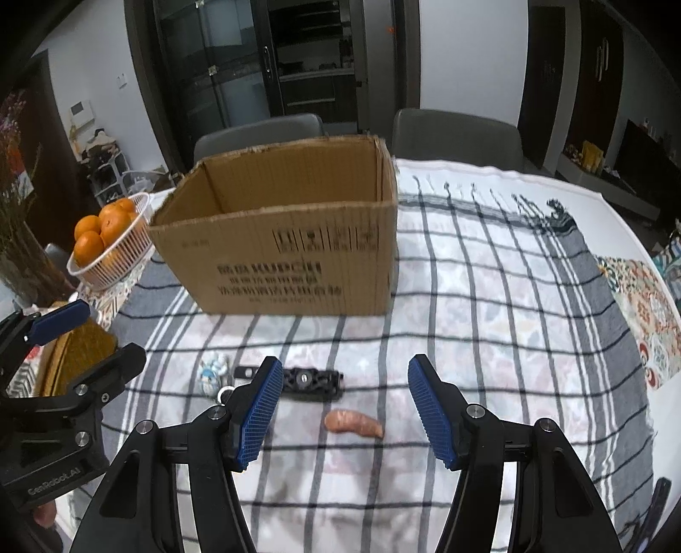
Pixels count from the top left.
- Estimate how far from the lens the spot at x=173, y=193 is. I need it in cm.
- 22.8 cm.
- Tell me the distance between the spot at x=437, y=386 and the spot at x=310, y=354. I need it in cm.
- 19.5 cm.
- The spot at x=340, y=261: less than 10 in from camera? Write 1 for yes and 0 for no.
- 1
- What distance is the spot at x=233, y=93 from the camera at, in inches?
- 42.1 in.
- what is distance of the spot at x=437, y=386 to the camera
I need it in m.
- 0.090 m.
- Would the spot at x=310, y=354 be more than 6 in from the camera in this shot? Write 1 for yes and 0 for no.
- 1
